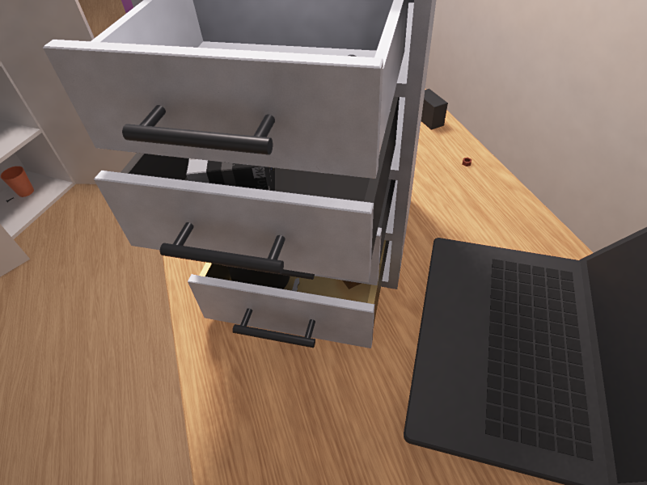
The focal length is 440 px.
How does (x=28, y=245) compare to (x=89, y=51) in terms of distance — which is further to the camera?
(x=28, y=245)

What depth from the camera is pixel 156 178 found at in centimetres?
36.7

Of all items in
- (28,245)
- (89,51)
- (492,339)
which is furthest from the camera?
(28,245)

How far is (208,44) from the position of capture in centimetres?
48.9

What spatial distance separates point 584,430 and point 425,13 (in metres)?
0.47

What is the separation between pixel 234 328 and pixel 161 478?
745 millimetres

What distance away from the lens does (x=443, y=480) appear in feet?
1.58

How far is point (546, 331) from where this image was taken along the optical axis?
58.1 cm

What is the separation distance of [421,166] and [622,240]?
35.1 cm

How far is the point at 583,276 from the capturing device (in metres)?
0.64

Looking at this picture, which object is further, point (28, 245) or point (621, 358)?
point (28, 245)

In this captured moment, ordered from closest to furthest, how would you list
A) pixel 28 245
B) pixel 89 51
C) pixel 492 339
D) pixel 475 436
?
1. pixel 89 51
2. pixel 475 436
3. pixel 492 339
4. pixel 28 245

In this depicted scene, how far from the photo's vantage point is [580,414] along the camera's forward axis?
1.667 ft

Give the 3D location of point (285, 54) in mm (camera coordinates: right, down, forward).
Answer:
(-24, -118, 278)

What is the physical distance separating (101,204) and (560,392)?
1.71 m

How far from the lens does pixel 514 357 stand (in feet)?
1.83

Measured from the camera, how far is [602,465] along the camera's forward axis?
0.47 meters

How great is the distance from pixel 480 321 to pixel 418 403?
14.8 cm

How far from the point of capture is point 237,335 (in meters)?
0.62

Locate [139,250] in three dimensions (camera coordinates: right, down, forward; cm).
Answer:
(-65.0, 3.0, 156.6)

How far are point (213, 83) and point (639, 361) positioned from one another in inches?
20.95

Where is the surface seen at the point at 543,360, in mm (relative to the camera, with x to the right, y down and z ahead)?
(274, 148, 554)

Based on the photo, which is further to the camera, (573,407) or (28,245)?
(28,245)
